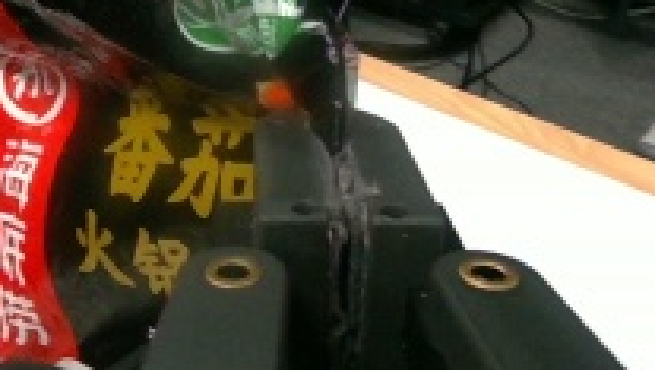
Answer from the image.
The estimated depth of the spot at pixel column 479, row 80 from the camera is 176 cm.
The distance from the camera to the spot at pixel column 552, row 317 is 7 cm.
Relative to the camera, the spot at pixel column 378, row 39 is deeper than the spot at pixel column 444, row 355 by 184 cm.
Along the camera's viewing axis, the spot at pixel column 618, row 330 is 42 cm out.
